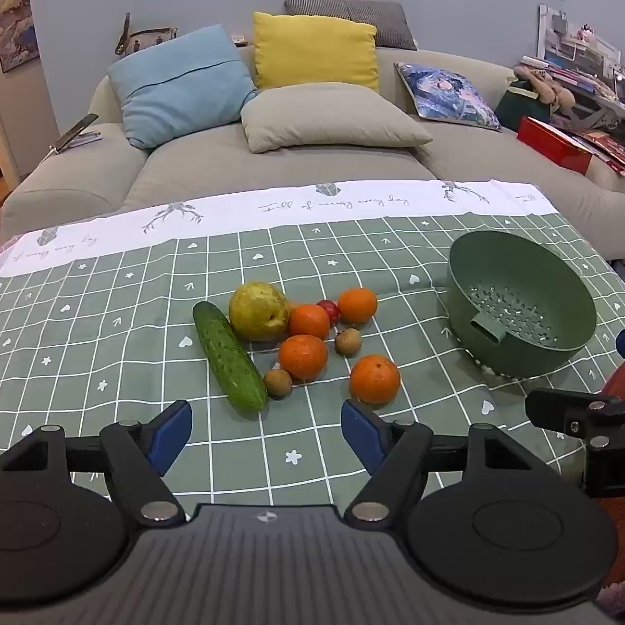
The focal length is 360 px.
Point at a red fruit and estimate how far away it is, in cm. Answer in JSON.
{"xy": [327, 305], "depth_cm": 38.6}
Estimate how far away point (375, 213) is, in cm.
56.5
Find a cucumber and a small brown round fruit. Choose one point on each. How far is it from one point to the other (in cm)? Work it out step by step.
Cucumber: at (236, 374), depth ~ 31.4 cm
Small brown round fruit: at (279, 382), depth ~ 32.2 cm
Difference in the image plane ~ 3.9 cm
Depth difference = 32.2 - 31.4 = 0.8 cm
Straight-line distance = sqrt(difference in the image plane**2 + depth difference**2) = sqrt(3.9**2 + 0.8**2) = 4.0 cm
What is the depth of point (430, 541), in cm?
4.8
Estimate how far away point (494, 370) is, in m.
0.307
